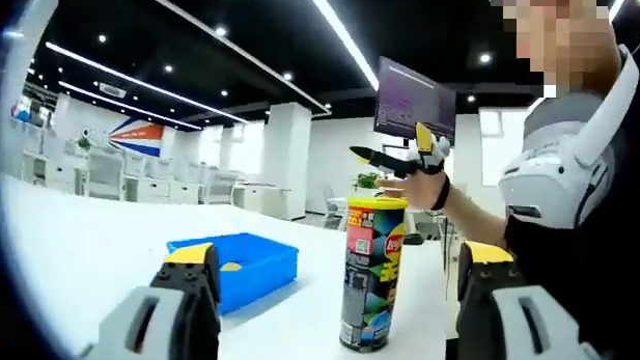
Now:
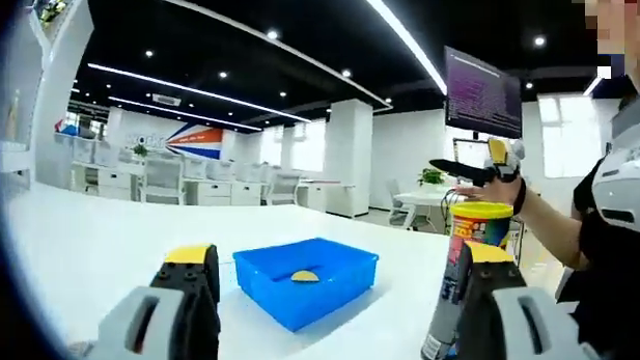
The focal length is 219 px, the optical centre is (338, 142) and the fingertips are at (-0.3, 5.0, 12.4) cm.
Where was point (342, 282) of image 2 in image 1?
[262, 270]
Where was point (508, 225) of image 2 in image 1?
[403, 216]
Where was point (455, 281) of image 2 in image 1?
[354, 267]
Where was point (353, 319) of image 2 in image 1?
[276, 305]
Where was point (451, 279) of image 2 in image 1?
[349, 265]
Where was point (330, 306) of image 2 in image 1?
[253, 293]
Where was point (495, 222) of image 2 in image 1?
[387, 213]
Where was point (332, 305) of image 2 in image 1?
[255, 292]
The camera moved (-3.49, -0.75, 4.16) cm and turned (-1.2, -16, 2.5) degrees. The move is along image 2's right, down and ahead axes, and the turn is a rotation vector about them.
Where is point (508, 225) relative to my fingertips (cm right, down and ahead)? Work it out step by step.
Same point in image 1: (403, 216)
Lens distortion: too large to triangulate
Estimated depth: about 15.2 cm
Right of the camera: about 16.4 cm
Down from the camera: about 8.0 cm
Offset = (right, down, depth) - fingertips = (16.4, 8.0, 15.2) - (-0.3, 5.0, 12.4) = (16.7, 3.0, 2.8) cm
Is that point where the fingertips would close? no
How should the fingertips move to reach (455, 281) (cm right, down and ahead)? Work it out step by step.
Same point in image 1: (354, 267)
Lens distortion: too large to triangulate
Estimated depth: about 16.1 cm
Right of the camera: about 11.6 cm
Down from the camera: about 13.7 cm
Offset = (right, down, depth) - fingertips = (11.6, 13.7, 16.1) - (-0.3, 5.0, 12.4) = (11.9, 8.7, 3.7) cm
Is that point where the fingertips would close? no
